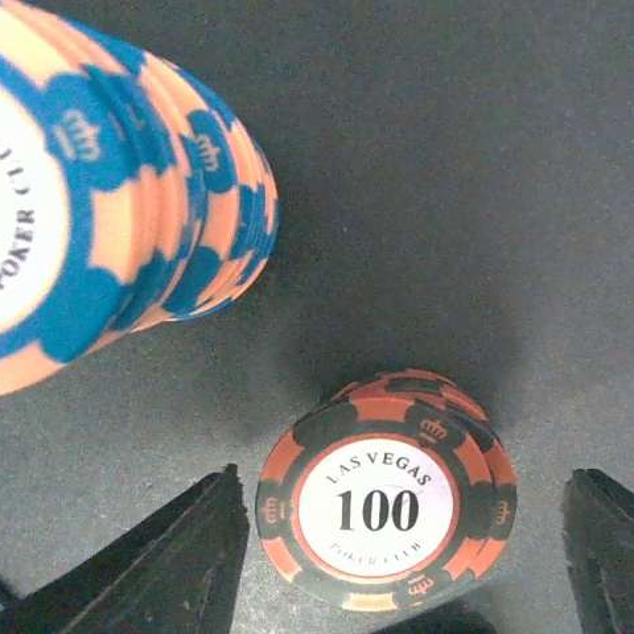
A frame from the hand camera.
What distance is the poker chip at pixel (387, 498) from the camera at, in inches? Number only. 3.4
Can the hand, opened 0.7in, get around the poker chip at pixel (387, 498)? Nope.
